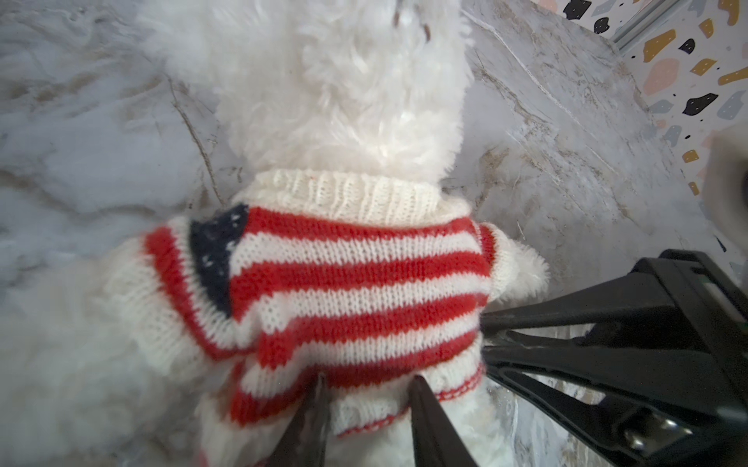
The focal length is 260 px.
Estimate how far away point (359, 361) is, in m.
0.09
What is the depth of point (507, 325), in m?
0.13
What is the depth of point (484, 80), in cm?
31.4
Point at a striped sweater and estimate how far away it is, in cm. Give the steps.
Pixel: (346, 273)
Opposite edges: (262, 173), (391, 422)
Size in the image = √((391 − 262)² + (422 − 173)²) = 280 px
Physical size ≈ 9.2 cm
Depth = focal length × physical size / size in the image = 260 × 9.2 / 280 = 8.5 cm
